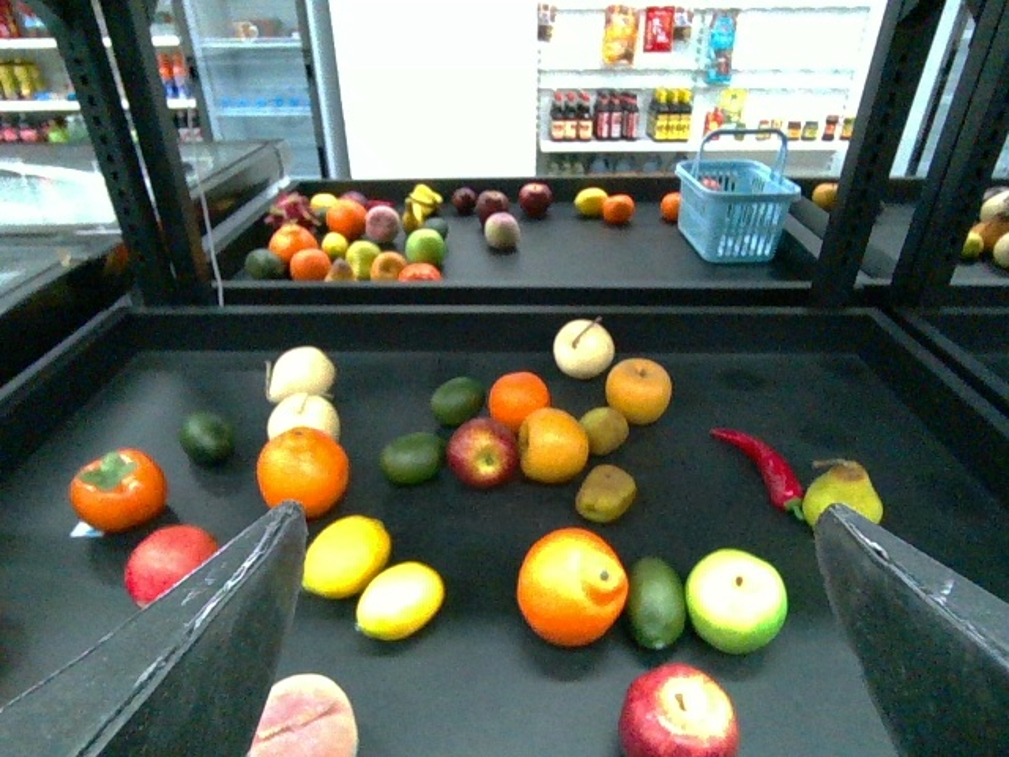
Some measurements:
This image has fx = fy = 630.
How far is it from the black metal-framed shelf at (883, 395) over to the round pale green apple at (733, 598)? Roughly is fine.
21 inches

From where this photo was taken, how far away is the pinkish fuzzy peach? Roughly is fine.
17 inches

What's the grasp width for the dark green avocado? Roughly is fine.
2 inches

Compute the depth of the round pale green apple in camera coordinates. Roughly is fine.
20 inches

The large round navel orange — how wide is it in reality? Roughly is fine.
4 inches

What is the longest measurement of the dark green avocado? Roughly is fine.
3 inches

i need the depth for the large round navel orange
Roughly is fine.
20 inches

